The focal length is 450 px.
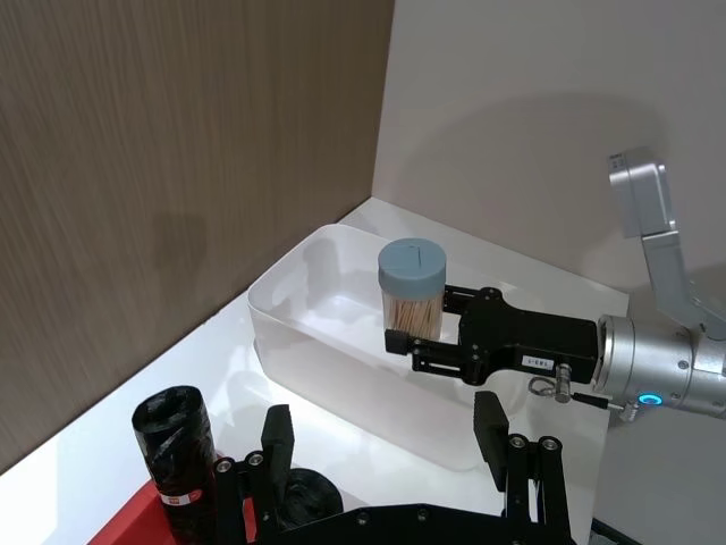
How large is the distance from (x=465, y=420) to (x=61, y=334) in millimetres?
381

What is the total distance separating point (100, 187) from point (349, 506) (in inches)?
14.82

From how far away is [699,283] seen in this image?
2.149ft

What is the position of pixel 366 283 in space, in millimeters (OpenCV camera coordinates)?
(3, 24, 622)

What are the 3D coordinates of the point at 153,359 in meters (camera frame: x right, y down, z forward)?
(-0.256, 0.113, 0.539)

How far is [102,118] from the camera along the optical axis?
0.372 m

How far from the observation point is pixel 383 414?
1.483 ft

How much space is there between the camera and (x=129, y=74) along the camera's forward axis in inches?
14.86

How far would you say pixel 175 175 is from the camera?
46.0 cm

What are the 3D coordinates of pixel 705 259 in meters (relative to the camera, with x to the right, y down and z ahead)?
(0.490, -0.010, 0.637)

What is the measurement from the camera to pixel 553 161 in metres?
0.681

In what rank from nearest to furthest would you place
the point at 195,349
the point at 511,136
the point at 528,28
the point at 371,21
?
the point at 195,349
the point at 528,28
the point at 371,21
the point at 511,136

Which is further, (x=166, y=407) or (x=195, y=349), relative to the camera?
(x=195, y=349)

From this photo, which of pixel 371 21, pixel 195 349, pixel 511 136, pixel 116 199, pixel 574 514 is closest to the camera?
pixel 116 199

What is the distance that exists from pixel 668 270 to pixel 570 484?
297 millimetres

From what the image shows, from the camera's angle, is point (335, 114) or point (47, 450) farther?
point (335, 114)

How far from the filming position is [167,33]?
392 mm

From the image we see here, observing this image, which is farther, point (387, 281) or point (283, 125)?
point (283, 125)

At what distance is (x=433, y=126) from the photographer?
75.3cm

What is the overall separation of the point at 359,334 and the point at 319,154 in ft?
0.902

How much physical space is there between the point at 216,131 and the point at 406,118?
1.267 ft

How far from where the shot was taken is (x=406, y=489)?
443 millimetres

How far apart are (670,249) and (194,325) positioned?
52.2cm
